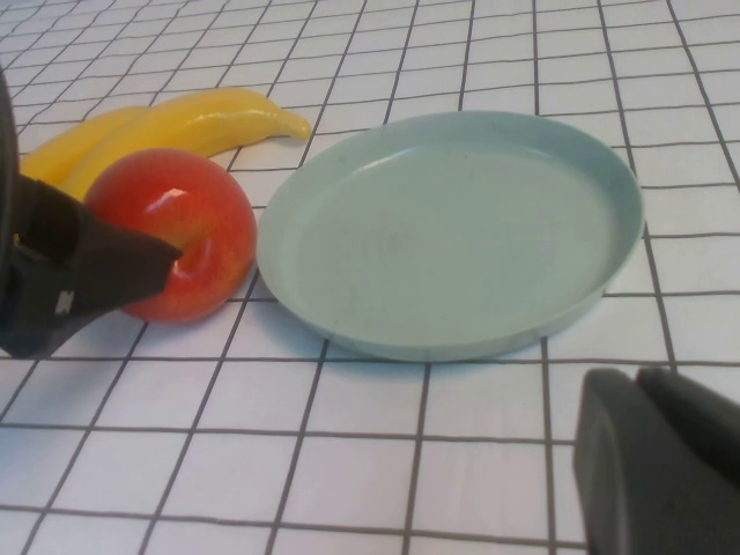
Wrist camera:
Q: Tell me the distance from the viewpoint to the point at x=413, y=441. Measure in centimeters. Format: JSON
A: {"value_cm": 27.8}
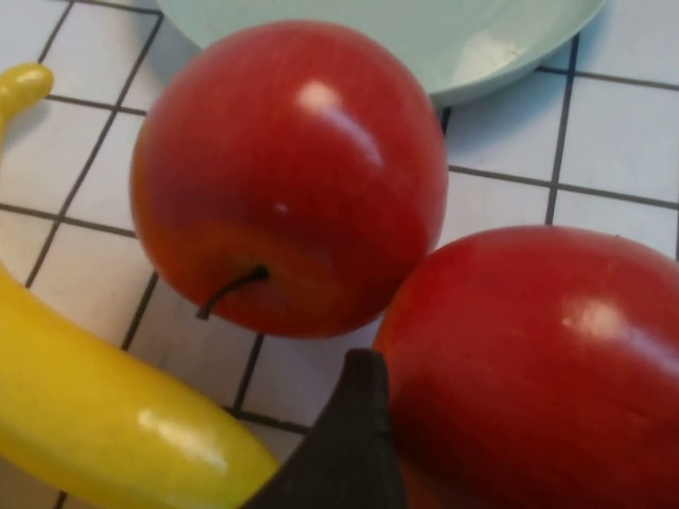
Q: Tell me the distance from the viewpoint to the point at x=410, y=194. Measure in centimeters. Format: JSON
A: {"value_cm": 13.5}
